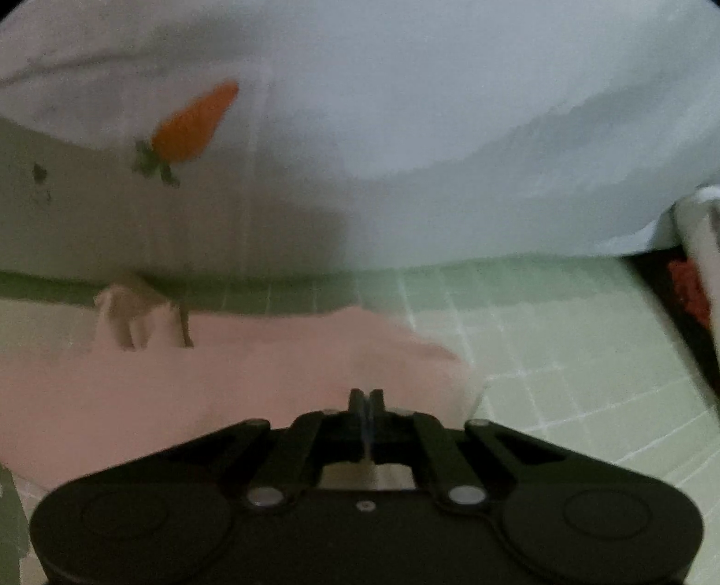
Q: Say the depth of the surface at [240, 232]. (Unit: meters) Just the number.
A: 0.232
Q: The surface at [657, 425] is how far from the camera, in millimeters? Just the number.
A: 199
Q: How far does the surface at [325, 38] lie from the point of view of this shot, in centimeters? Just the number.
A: 14.1
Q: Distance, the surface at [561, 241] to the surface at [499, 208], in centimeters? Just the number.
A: 9.7
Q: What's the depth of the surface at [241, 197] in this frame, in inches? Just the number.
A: 8.2
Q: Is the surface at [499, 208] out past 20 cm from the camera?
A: Yes.
